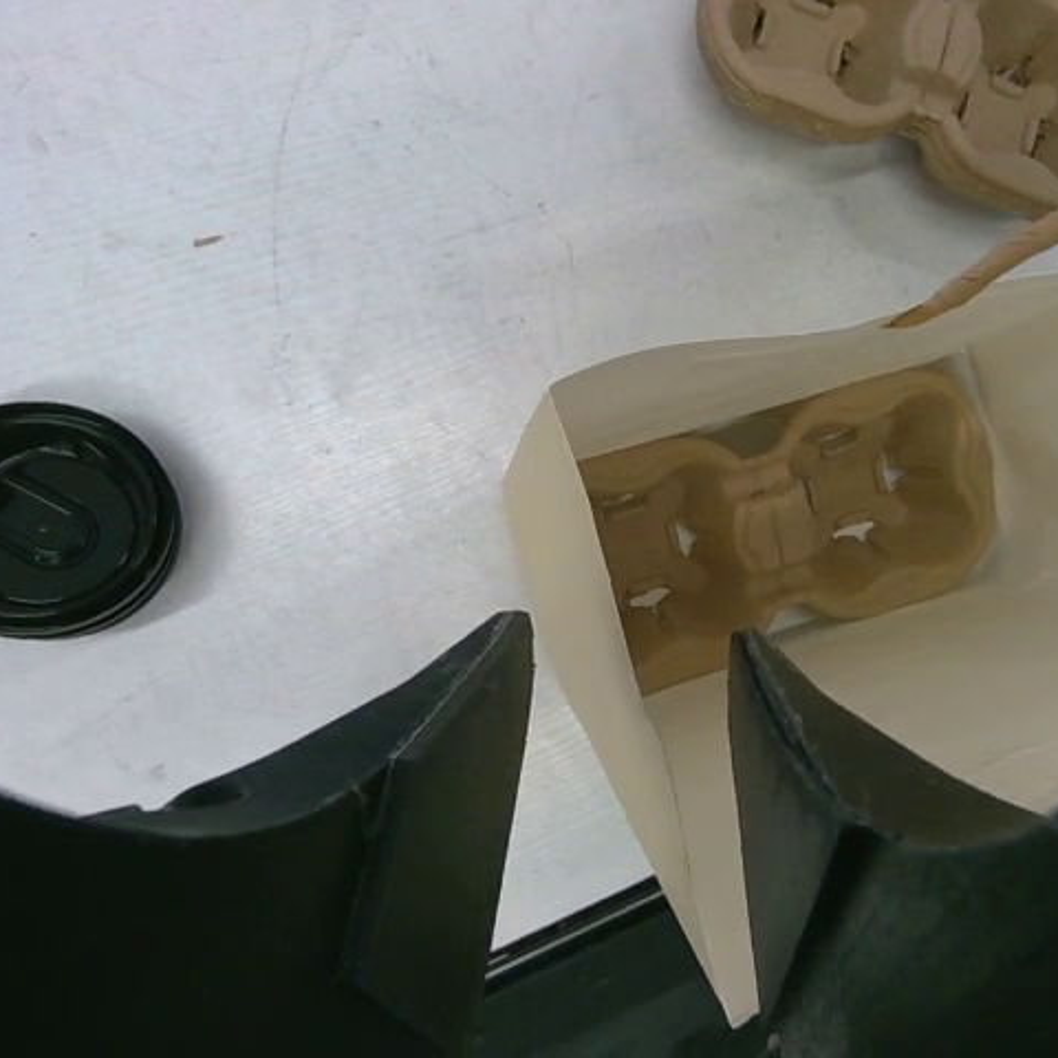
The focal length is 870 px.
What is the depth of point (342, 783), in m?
0.078
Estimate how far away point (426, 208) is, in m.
0.395
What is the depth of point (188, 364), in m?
0.375
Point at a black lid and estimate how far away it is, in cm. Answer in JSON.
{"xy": [67, 505], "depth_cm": 34.0}
